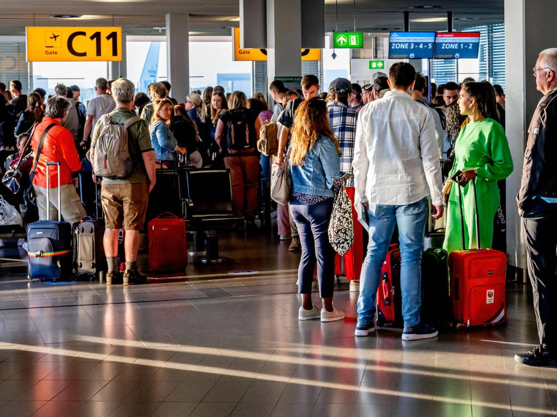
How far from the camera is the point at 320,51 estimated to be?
72.3 ft

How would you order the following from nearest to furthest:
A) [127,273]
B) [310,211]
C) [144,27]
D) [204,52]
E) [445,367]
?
1. [445,367]
2. [310,211]
3. [127,273]
4. [144,27]
5. [204,52]

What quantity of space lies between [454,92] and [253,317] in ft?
14.0

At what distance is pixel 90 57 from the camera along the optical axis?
18962mm

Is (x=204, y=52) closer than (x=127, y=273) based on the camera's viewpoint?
No

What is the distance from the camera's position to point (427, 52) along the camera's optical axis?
17.0 m

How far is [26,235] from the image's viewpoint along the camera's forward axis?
8.77 metres

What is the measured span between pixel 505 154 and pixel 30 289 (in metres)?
4.44

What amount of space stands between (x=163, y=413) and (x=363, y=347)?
1661mm

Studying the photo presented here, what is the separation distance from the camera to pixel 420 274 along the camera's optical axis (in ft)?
18.8

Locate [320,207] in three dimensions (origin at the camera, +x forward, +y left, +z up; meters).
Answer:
(6.01, -0.30, 0.01)

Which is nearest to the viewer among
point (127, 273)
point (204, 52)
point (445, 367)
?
point (445, 367)

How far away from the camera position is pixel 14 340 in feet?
19.3

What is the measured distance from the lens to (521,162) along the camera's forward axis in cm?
755

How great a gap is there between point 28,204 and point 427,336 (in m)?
5.40

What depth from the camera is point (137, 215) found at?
7.88 meters

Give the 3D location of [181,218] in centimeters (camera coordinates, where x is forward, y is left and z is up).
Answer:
(892, 101, -11)

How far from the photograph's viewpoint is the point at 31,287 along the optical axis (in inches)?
314

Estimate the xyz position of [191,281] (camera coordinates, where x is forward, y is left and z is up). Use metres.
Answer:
(8.14, 0.83, -0.69)

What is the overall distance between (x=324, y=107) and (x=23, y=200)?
4.90 m

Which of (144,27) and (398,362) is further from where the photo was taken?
(144,27)

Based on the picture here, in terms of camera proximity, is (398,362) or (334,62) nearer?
(398,362)

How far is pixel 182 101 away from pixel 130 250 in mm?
12002
